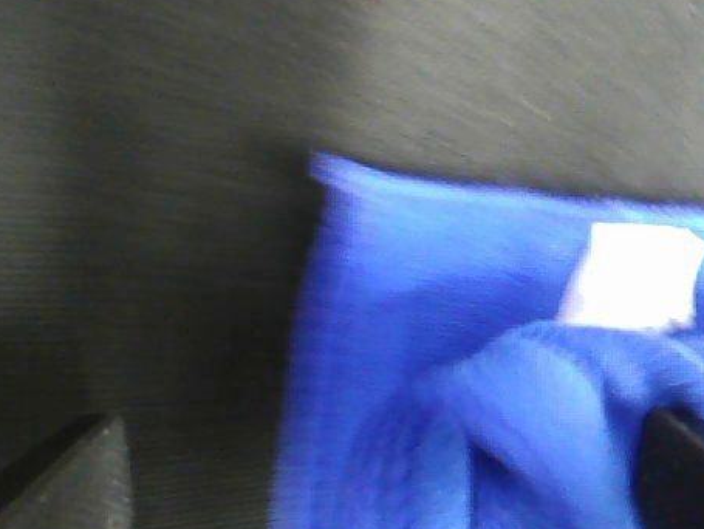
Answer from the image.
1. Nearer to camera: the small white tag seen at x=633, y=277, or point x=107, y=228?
Looking at the small white tag seen at x=633, y=277 and point x=107, y=228, what sits nearer the lens is point x=107, y=228.
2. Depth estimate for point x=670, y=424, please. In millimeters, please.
Point x=670, y=424 lies at roughly 109 millimeters from the camera.
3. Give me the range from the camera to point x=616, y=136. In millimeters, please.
The picture puts point x=616, y=136 at a depth of 149 millimeters.
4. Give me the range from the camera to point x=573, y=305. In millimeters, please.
Seen from the camera, point x=573, y=305 lies at a depth of 148 millimeters.
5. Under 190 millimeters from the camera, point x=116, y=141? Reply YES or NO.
YES
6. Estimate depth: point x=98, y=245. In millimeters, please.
By my estimate, point x=98, y=245 is 121 millimeters from the camera.
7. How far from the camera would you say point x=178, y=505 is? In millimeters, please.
Point x=178, y=505 appears at a camera distance of 132 millimeters.
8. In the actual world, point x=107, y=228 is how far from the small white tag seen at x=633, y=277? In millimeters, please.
The 3D distance between point x=107, y=228 and the small white tag seen at x=633, y=277 comes to 100 millimeters.
